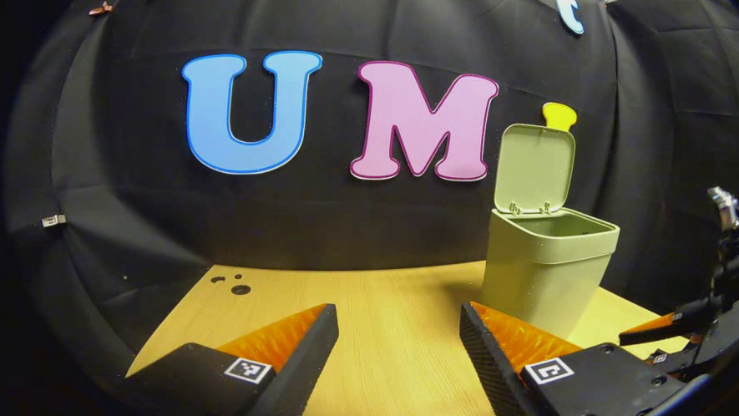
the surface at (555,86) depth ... 22.3 inches
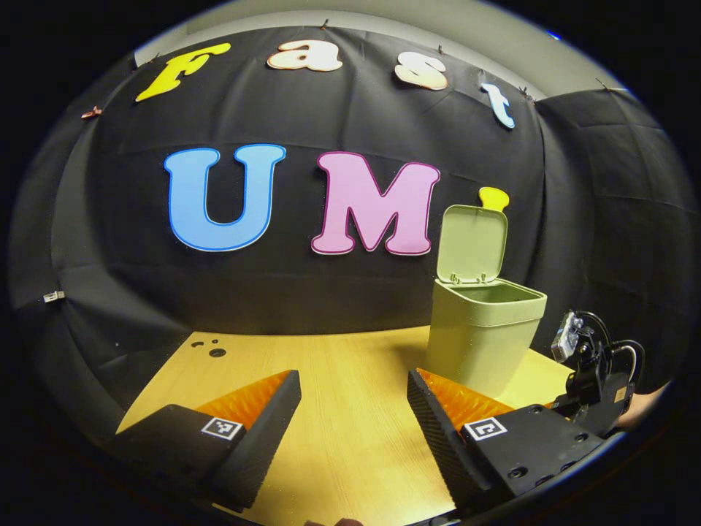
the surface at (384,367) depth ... 21.5 inches
